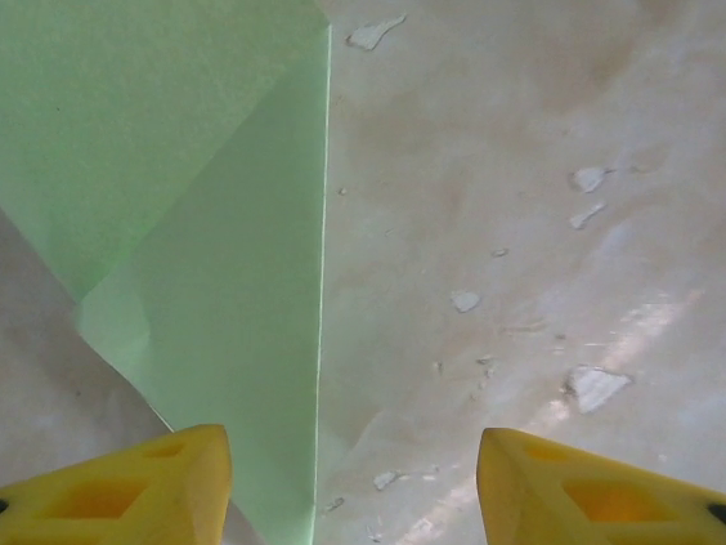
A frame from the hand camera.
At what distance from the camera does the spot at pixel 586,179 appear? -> It's 140 mm away.
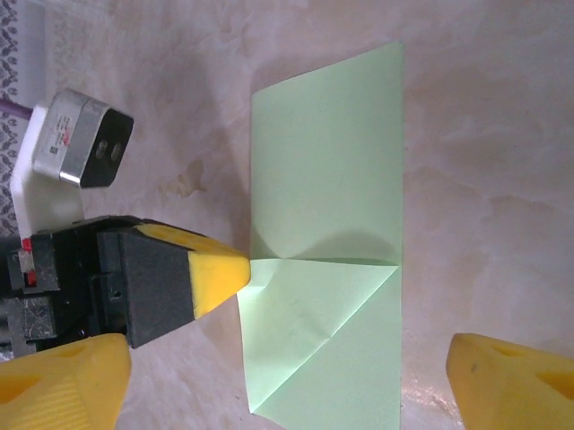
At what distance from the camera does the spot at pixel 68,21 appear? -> It's 534 mm away.
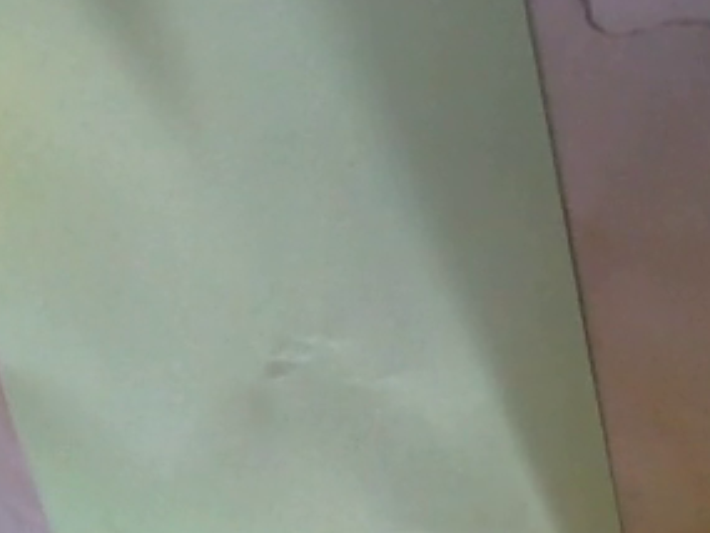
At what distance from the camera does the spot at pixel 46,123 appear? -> It's 119 mm away.
